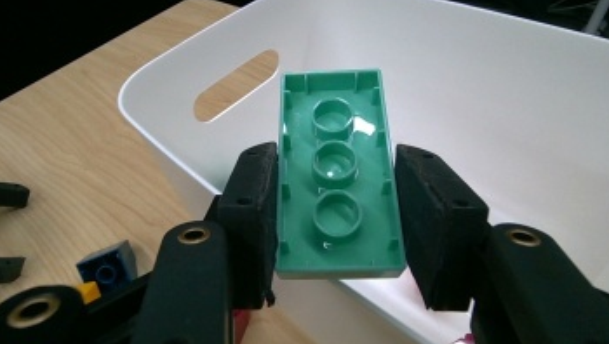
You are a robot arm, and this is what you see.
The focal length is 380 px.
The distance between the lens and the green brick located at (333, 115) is thirteen centimetres.
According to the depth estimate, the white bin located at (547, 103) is twenty-two centimetres from the camera.
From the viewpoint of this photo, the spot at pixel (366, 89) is fourteen centimetres away.
